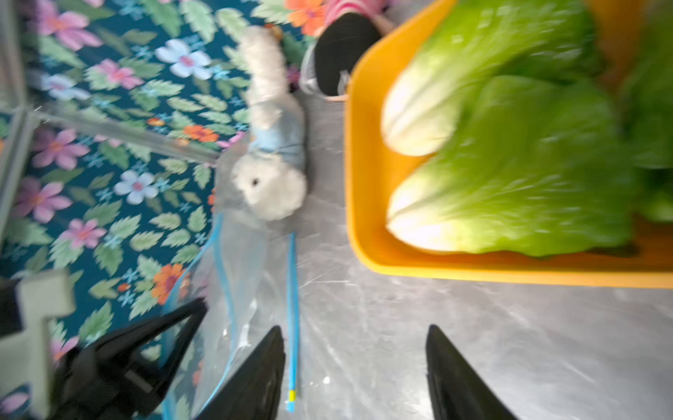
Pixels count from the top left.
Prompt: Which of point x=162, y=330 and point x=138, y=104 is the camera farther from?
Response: point x=138, y=104

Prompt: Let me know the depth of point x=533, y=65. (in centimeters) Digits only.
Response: 16.3

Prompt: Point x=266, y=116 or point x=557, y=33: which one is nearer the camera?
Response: point x=557, y=33

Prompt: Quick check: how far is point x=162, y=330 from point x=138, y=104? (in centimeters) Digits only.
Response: 60.0

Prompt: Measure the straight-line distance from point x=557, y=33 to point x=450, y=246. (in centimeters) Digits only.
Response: 15.0

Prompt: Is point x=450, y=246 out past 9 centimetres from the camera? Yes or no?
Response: Yes.

